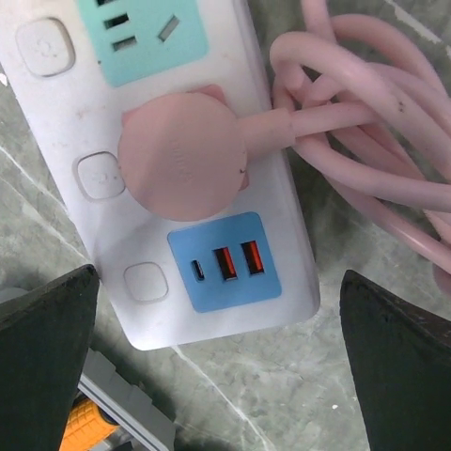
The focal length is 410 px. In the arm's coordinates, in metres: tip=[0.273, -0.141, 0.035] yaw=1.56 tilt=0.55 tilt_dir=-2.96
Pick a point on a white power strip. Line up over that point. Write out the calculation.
White power strip: pixel (171, 46)
Spot straight below the gripper: (219, 275)
Error right in the picture ≈ -0.013 m
Error up in the picture ≈ 0.077 m
Picture right, in the arm's axes = (cos(yaw), sin(yaw)) = (cos(1.56), sin(1.56)) = (0.011, 1.000)
Picture up, in the arm's axes = (-sin(yaw), cos(yaw)) = (-1.000, 0.011)
Move = error right × picture right + error up × picture up = -0.013 × (0.011, 1.000) + 0.077 × (-1.000, 0.011) = (-0.077, -0.012) m
Goal = tip + move = (0.273, -0.141) + (-0.077, -0.012) = (0.196, -0.153) m
Length of the move = √((-0.077)² + (-0.012)²) = 0.078 m
Already lined up (within 0.02 m)? 0.078 ≥ 0.02, so no
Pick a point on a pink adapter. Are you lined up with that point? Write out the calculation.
Pink adapter: pixel (188, 146)
Spot straight below the gripper: (219, 275)
Error right in the picture ≈ -0.005 m
Error up in the picture ≈ 0.050 m
Picture right, in the arm's axes = (cos(yaw), sin(yaw)) = (cos(1.56), sin(1.56)) = (0.011, 1.000)
Picture up, in the arm's axes = (-sin(yaw), cos(yaw)) = (-1.000, 0.011)
Move = error right × picture right + error up × picture up = -0.005 × (0.011, 1.000) + 0.050 × (-1.000, 0.011) = (-0.050, -0.004) m
Goal = tip + move = (0.273, -0.141) + (-0.050, -0.004) = (0.223, -0.145) m
Length of the move = √((-0.050)² + (-0.004)²) = 0.050 m
Lined up (within 0.02 m)? 0.050 ≥ 0.02, so no
